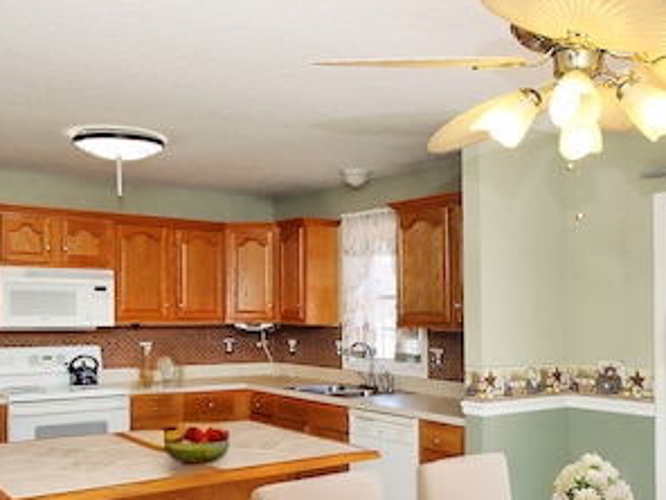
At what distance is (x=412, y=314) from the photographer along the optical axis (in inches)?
189

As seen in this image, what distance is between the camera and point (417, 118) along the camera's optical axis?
3.95 metres

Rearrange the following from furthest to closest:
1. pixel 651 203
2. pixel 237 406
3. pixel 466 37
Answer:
pixel 237 406
pixel 651 203
pixel 466 37

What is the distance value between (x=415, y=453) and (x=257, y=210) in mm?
2941

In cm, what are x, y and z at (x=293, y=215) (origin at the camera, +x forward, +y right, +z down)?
(644, -32, -28)

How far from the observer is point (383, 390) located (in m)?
5.26

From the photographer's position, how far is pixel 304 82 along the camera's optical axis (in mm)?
3336

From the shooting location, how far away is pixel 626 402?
4.05 metres

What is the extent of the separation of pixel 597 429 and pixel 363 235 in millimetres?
2095

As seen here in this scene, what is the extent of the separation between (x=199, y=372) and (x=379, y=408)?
216cm

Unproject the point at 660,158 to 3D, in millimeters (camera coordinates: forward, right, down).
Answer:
(3957, 1623, -445)

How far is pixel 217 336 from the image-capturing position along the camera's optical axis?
247 inches

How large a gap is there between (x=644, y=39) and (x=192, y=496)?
212cm

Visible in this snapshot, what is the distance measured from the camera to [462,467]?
2581 millimetres

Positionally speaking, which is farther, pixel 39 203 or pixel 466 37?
pixel 39 203

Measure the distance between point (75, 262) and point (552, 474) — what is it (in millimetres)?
3332

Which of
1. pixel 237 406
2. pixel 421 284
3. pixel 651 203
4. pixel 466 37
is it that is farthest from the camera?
pixel 237 406

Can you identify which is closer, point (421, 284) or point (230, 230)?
point (421, 284)

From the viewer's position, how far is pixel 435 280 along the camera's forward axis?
4.63m

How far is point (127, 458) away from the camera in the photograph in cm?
276

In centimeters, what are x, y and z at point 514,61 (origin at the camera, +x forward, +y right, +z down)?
(177, 40, -41)

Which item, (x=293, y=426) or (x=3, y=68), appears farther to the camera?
(x=293, y=426)

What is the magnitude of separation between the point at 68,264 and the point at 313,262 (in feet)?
5.60
